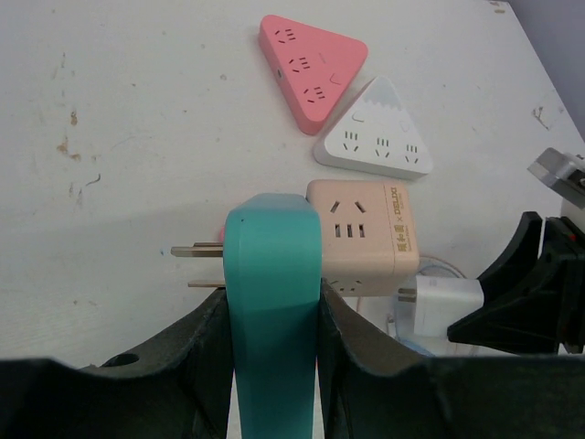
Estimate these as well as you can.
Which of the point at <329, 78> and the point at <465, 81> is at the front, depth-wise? It looks like the point at <329, 78> is nearer.
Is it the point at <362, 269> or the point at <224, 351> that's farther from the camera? The point at <362, 269> lies farther out.
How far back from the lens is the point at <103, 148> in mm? Looks like 335 mm.
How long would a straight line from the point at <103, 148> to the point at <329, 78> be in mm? Estimated: 255 mm.
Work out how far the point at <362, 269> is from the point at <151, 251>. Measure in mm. Somewhere around 218 mm.
